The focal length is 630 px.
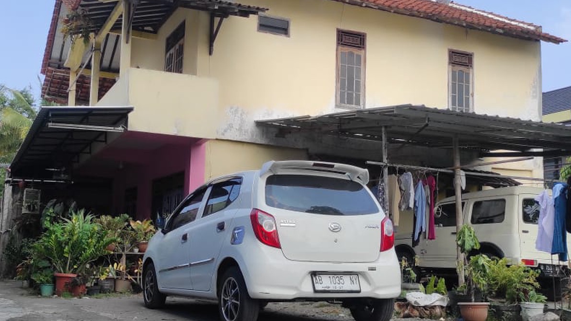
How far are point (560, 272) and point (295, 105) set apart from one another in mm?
5920

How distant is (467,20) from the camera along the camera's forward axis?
1505 cm

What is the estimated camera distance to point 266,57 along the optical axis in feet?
43.4

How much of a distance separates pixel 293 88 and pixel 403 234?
13.0 ft

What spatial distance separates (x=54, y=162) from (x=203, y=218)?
10853 millimetres

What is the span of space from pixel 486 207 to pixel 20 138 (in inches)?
805

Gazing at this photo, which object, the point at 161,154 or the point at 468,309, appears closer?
the point at 468,309

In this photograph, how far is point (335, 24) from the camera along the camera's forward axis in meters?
14.2

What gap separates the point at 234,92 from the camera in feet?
42.0

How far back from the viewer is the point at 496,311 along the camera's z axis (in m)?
8.80

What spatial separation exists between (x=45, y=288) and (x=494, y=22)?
12.2 m

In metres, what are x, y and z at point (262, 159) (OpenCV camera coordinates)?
(-0.48, -0.03, 13.13)

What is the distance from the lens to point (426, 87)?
1513 cm

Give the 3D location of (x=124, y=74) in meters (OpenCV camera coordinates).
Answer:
(-3.00, -1.60, 11.68)

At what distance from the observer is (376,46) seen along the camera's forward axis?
14633mm

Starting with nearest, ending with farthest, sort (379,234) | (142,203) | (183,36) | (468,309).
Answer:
(379,234)
(468,309)
(183,36)
(142,203)

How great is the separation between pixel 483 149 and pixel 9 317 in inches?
430

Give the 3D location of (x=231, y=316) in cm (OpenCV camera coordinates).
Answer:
(-54, 157, 630)

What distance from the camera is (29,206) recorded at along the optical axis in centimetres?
1782

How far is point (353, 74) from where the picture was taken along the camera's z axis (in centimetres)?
1438

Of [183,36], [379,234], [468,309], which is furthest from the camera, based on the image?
[183,36]

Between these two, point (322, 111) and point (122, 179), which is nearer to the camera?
point (322, 111)

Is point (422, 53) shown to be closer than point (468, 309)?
No
